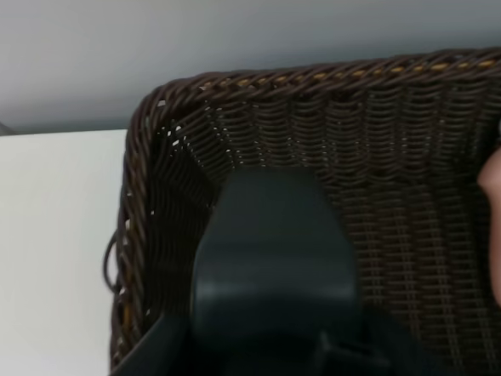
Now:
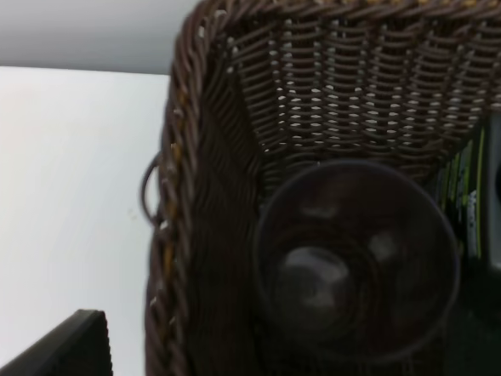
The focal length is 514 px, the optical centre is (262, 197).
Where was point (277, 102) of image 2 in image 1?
[225, 154]
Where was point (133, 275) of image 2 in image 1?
hidden
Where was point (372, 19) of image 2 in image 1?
[283, 96]
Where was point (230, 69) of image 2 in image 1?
[177, 142]
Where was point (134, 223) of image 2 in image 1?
hidden
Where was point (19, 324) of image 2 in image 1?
[40, 349]
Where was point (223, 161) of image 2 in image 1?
[179, 214]
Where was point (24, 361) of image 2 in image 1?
on the gripper
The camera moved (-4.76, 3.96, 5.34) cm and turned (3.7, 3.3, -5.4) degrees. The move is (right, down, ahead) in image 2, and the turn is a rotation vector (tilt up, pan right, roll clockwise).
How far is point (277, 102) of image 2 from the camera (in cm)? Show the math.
In image 1: (225, 154)
Lens distortion: small
With the camera's turn undone = (225, 154) rotated by (-3.7, -3.3, 5.4) degrees = (198, 182)
Shift in y = 182 - 102 = 80 px
Pixels from centre = 182 - 197 = -15 px
Depth = (focal length × move down - pixels from centre × move ahead) / shift = (514 × 3.96 - (-15) × 5.34) / 80 = (2035.44 - (-80.1)) / 80 = 2115.54 / 80 = 26.4 cm
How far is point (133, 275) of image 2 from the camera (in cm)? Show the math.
In image 1: hidden, so can't triangulate
Depth ≈ 28.2 cm
